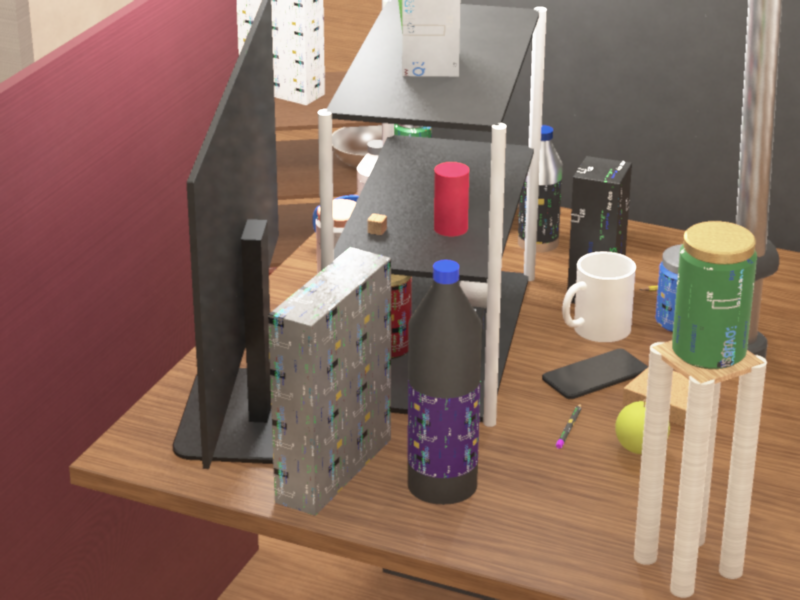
1. I'd like to know the distance between the bottle at (545, 197) and the cylinder at (451, 199). [meters]
0.44 metres
2. I'd like to know the distance between pixel (213, 50) and pixel (582, 533). [meters]
1.20 metres
3. I'd like to know the distance between pixel (244, 372) and the box at (598, 211). [meters]
0.56 metres
4. I'd like to know the distance between pixel (529, 231) and pixel (292, 221). [meters]
1.21 metres
5. I'd like to know the distance between pixel (265, 413) and pixel (74, 531). [meters]
0.66 metres
6. Let me know the depth of the bottle at (545, 197). [meters]
2.89 metres
7. How far away does the box at (598, 211) sit from the point where this was shot in meters?
2.71 metres
8. Out of pixel (244, 372) and pixel (213, 50), which one is the farther away?
Pixel (213, 50)
